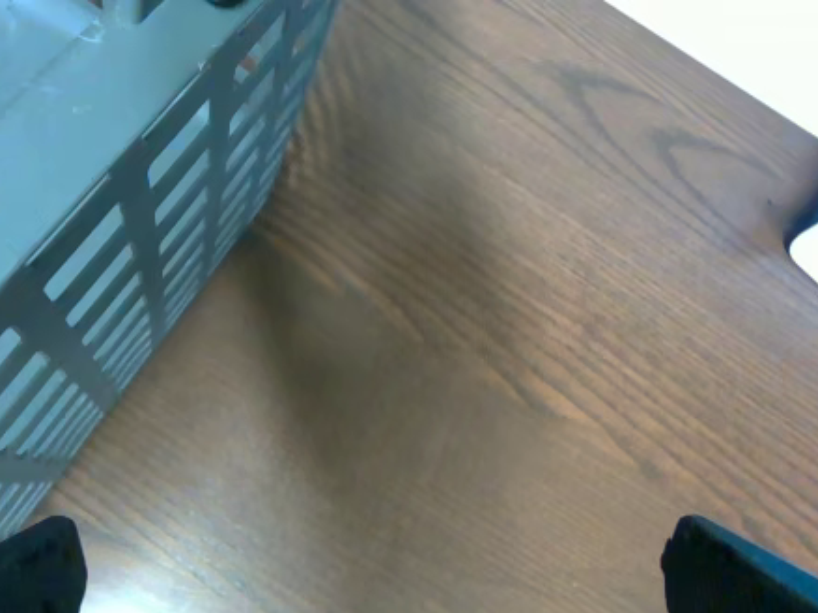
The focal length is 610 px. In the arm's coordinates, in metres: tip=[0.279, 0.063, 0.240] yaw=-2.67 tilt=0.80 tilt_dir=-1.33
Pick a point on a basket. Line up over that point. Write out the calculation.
Basket: pixel (25, 146)
Where the gripper would land: (255, 540)
Gap right in the picture ~ -0.055 m
Gap up in the picture ~ 0.056 m
Picture right, in the arm's axes = (cos(yaw), sin(yaw)) = (cos(-2.67), sin(-2.67)) = (-0.891, -0.454)
Picture up, in the arm's axes = (-sin(yaw), cos(yaw)) = (0.454, -0.891)
Move = gap right * picture right + gap up * picture up = -0.055 * (-0.891, -0.454) + 0.056 * (0.454, -0.891) = (0.074, -0.025) m
Target = tip + move = (0.279, 0.063) + (0.074, -0.025) = (0.353, 0.038) m
Distance to move = sqrt(0.074**2 + (-0.025)**2) = 0.078 m
Lined up already (within 0.02 m)? 0.078 >= 0.02, so no
